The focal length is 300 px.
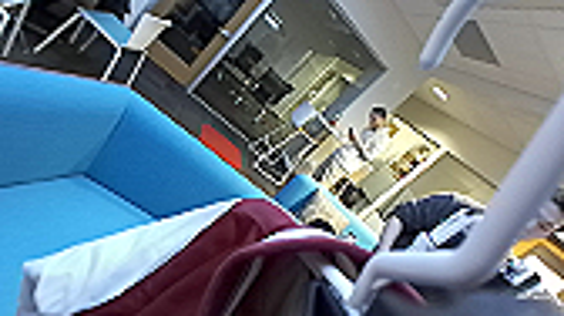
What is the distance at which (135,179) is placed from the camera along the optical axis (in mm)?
1005

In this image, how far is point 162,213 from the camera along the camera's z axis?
1.072 meters

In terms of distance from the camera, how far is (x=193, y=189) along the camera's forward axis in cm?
104.8

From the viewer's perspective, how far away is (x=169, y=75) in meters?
3.650

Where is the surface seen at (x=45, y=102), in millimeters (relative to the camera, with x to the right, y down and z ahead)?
(-514, -141, 661)

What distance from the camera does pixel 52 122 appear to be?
682 mm

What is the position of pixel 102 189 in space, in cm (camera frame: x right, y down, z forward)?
(-59.3, 8.0, 101.3)

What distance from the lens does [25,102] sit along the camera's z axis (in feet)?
2.033

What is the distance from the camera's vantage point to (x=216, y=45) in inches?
143.83

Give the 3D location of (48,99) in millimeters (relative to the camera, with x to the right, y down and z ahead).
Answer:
(-511, -150, 667)

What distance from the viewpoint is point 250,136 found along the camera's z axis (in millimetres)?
4099

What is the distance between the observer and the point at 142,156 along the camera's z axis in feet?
3.220
